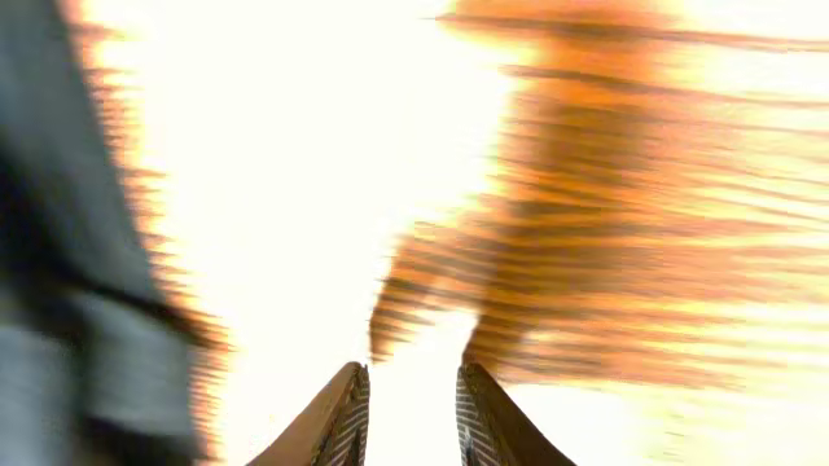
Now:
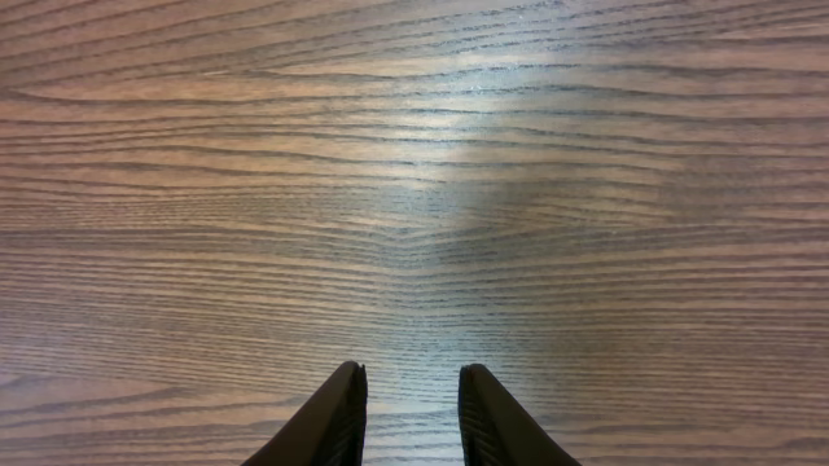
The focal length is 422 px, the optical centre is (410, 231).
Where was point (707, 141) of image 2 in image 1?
out of view
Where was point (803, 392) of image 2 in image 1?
out of view
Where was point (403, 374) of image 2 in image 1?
out of view
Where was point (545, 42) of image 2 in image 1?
out of view
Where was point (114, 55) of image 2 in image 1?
out of view
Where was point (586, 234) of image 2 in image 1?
out of view
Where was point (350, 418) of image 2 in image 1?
on the gripper
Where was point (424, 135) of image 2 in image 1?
out of view
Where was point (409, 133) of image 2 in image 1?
out of view
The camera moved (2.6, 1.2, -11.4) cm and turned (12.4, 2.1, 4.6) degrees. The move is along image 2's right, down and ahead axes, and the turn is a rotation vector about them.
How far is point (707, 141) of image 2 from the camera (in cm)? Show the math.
Same point in image 1: out of view, so can't triangulate
Depth by eye ~ 16.2 cm
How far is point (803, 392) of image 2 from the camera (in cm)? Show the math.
Same point in image 1: out of view, so can't triangulate
Depth by eye ~ 17.6 cm
